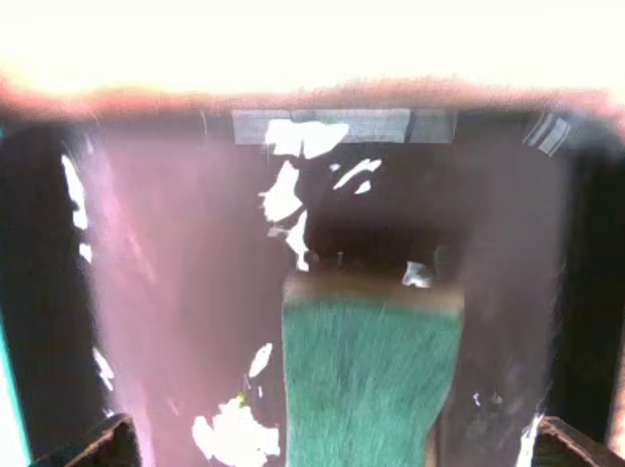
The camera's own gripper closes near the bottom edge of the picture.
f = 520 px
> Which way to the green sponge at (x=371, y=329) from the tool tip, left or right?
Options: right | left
right
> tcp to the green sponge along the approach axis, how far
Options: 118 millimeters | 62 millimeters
62 millimeters
